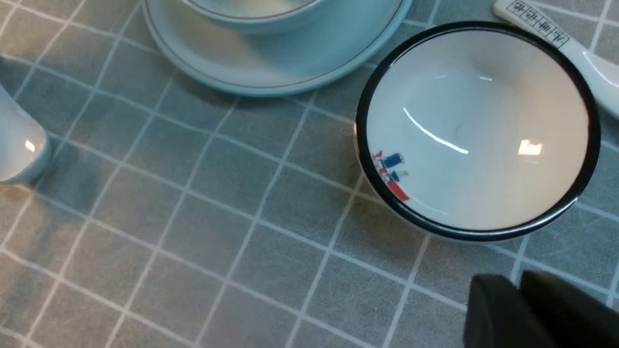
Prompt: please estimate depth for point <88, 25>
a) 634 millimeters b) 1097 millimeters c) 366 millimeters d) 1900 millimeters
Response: c

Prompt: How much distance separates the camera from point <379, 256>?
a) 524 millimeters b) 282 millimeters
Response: b

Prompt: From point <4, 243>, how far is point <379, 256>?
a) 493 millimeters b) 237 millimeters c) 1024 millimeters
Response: b

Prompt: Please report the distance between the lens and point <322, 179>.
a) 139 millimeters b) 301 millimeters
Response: b

